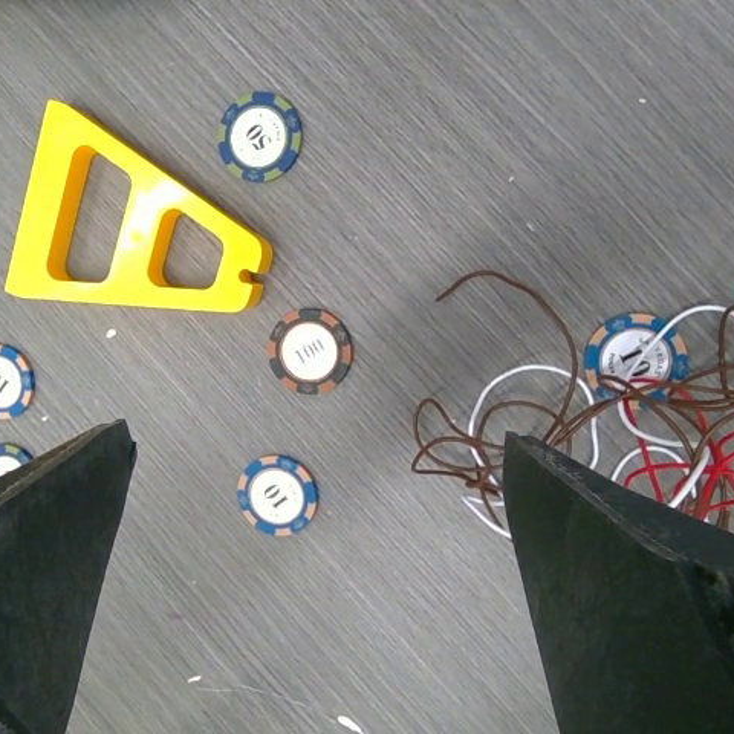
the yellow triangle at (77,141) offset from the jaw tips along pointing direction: 20 centimetres
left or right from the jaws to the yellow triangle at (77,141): left
